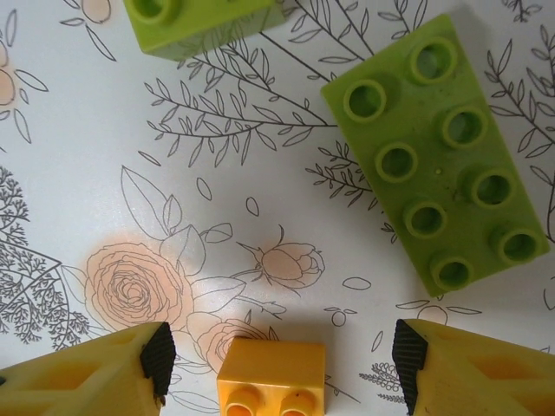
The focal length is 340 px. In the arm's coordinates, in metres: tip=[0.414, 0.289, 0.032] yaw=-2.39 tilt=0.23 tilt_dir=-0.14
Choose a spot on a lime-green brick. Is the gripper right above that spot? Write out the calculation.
Lime-green brick: at (411, 110)
Spot straight below the gripper: (290, 304)
Gap right in the picture ~ 0.030 m
Gap up in the picture ~ 0.060 m
Picture right, in the arm's axes = (cos(yaw), sin(yaw)) = (cos(-2.39), sin(-2.39)) = (-0.731, -0.683)
Picture up, in the arm's axes = (-sin(yaw), cos(yaw)) = (0.683, -0.731)
Move = gap right * picture right + gap up * picture up = 0.030 * (-0.731, -0.683) + 0.060 * (0.683, -0.731) = (0.019, -0.064) m
New position = tip + move = (0.414, 0.289) + (0.019, -0.064) = (0.433, 0.225) m
Distance to move = sqrt(0.019**2 + (-0.064)**2) = 0.067 m
Lined up (within 0.02 m)? 0.067 >= 0.02, so no
